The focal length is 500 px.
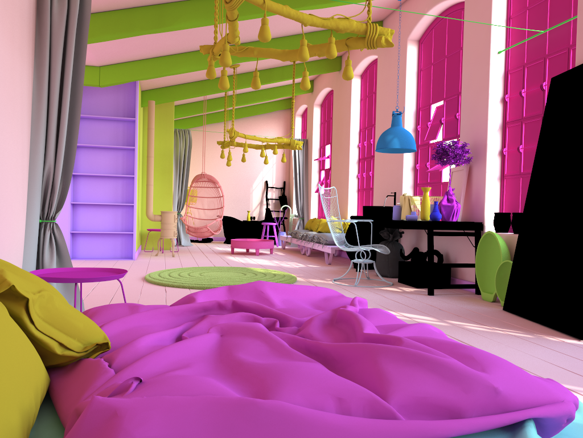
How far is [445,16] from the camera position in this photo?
6.99 meters

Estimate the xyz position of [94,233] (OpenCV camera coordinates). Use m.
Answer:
(-3.30, 0.15, 8.45)

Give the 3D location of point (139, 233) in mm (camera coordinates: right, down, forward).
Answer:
(-3017, 173, 10039)

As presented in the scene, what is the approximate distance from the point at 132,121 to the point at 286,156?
6.54 meters

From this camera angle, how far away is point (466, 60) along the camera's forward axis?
6105 millimetres

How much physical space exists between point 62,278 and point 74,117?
5.19ft

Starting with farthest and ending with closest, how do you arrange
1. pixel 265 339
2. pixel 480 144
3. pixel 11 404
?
pixel 480 144 > pixel 265 339 > pixel 11 404

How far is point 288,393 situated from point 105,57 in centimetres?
689

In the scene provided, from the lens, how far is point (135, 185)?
329 inches

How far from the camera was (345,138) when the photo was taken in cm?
1015

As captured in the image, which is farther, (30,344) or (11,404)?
(30,344)

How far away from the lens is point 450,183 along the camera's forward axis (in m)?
5.84

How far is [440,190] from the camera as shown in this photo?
703 cm

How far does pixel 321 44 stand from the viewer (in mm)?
4611

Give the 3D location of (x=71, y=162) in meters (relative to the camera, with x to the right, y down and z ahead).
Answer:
(-1.72, -0.48, 3.94)

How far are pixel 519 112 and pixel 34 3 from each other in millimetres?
4748

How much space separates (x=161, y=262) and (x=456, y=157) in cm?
491

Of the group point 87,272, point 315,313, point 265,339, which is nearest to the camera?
point 265,339

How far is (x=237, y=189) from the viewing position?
14.3 meters

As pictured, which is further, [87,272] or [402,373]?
[87,272]

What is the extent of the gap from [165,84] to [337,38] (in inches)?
132

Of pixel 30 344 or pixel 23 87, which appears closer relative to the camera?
pixel 30 344

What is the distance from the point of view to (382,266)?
7.01m
